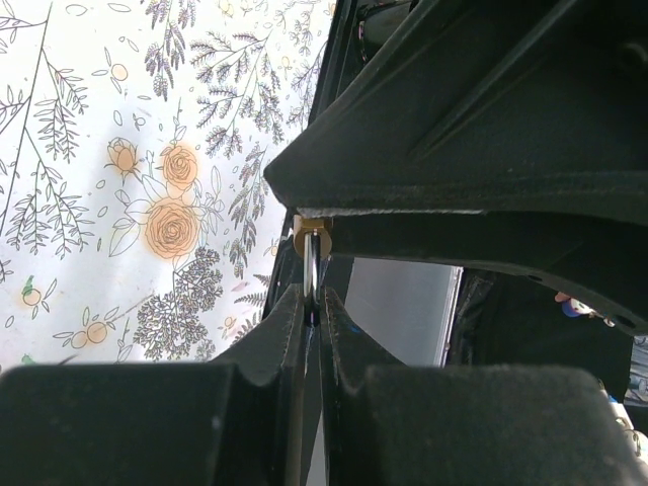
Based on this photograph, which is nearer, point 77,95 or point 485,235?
point 485,235

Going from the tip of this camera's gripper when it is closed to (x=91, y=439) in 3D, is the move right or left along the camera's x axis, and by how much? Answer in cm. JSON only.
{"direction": "left", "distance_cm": 1.6}

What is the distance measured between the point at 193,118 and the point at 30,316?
15.2 cm

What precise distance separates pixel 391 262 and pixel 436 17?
46.9 centimetres

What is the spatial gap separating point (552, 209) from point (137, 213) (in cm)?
22.7

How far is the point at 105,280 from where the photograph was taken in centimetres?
23.2

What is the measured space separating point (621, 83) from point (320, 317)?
8.9 cm

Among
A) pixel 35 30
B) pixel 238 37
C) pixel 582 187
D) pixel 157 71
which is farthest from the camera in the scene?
pixel 238 37

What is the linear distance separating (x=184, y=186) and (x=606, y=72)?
0.24 metres

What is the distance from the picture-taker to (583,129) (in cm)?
7.9

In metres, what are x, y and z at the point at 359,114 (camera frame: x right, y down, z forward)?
(0.010, -0.031, 0.094)

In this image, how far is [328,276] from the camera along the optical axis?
0.42 meters

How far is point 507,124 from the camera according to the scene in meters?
0.08

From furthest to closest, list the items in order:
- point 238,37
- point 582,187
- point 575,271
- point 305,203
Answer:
point 238,37, point 575,271, point 305,203, point 582,187

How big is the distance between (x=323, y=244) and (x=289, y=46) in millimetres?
270

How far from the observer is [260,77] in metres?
0.31

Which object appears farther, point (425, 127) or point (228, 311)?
point (228, 311)

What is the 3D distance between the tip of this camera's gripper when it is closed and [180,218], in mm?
153

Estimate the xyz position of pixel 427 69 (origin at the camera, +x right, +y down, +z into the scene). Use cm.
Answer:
(2.6, -4.1, 9.1)

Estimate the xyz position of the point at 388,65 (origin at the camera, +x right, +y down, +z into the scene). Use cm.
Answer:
(1.7, -4.2, 9.3)

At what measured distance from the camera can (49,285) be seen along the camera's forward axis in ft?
0.68

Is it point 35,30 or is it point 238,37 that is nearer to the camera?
point 35,30

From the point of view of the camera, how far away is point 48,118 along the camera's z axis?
0.20m

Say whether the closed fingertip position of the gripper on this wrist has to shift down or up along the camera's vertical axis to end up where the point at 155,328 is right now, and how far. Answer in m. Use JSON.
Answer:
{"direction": "down", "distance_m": 0.036}

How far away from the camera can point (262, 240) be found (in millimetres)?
334

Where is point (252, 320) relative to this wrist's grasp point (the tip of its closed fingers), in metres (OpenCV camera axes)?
(-0.052, 0.044, 0.187)

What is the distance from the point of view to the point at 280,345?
89 mm
